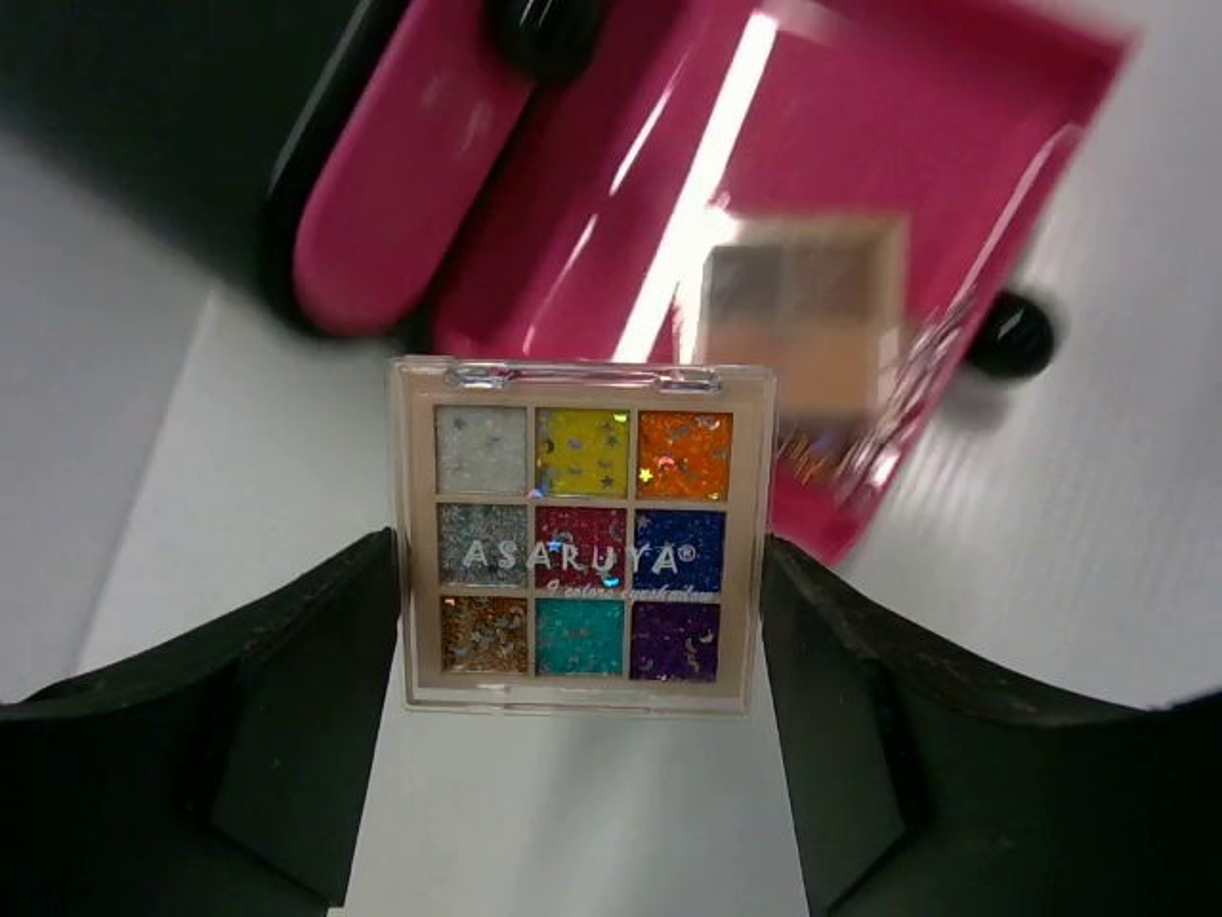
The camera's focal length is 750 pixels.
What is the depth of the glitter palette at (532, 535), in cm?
14.2
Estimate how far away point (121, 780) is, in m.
0.063
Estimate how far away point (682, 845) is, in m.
0.299
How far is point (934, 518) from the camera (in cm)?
28.1
